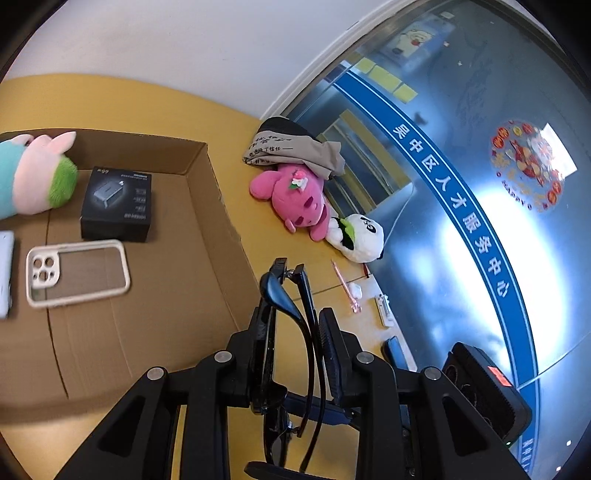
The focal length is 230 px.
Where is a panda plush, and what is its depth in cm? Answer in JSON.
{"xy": [362, 236], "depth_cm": 62.2}
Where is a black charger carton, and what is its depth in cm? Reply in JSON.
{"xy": [116, 203], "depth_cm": 22.4}
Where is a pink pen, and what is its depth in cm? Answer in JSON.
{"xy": [345, 287], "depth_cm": 58.7}
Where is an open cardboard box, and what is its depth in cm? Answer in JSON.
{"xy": [229, 229], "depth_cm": 31.3}
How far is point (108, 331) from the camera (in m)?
0.189
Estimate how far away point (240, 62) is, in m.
0.592
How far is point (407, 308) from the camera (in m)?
0.727
